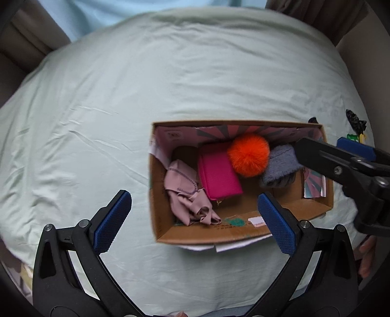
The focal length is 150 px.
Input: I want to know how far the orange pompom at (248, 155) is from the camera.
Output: 222 millimetres
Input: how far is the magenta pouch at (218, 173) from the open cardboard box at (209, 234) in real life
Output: 101 millimetres
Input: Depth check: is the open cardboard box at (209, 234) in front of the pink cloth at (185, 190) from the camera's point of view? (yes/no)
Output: yes
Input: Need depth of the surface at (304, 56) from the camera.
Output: 354 millimetres
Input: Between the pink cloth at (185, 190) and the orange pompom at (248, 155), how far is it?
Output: 115 millimetres
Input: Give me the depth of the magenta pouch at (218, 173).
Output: 246 millimetres
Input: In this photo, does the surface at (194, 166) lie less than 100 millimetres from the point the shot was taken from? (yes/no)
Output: no
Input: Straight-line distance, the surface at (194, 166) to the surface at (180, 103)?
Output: 141 millimetres
